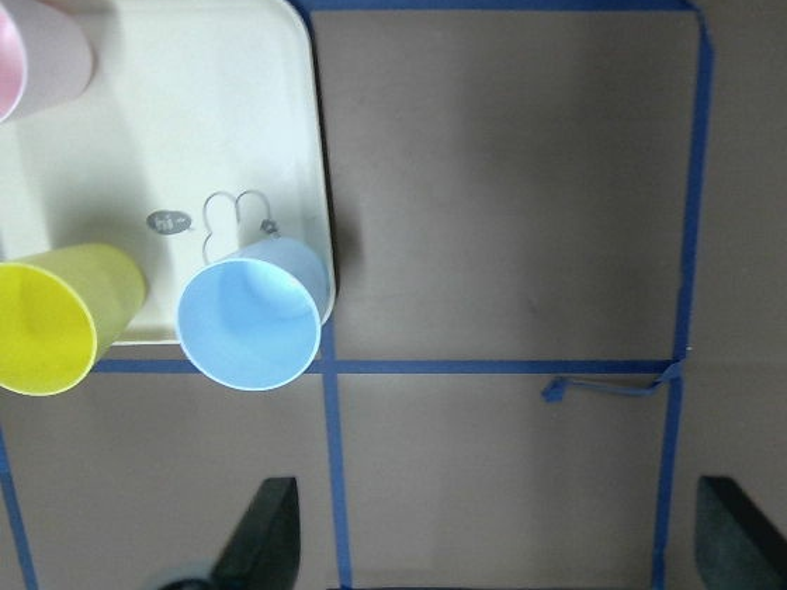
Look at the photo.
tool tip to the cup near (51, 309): 355 mm
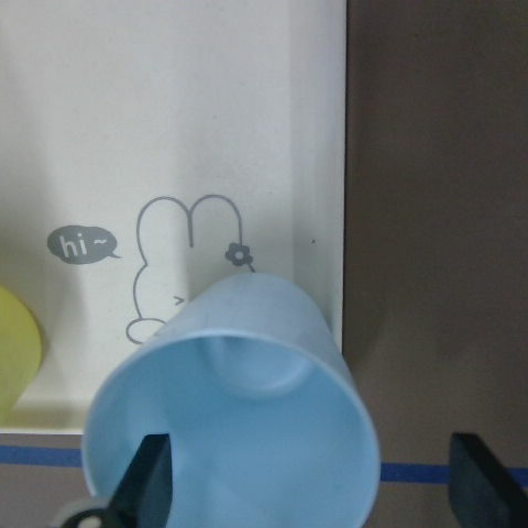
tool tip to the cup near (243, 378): 61 mm
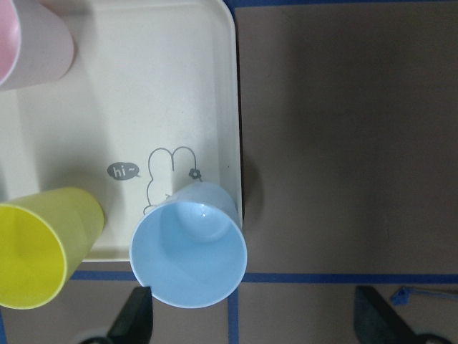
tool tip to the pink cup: 201 mm
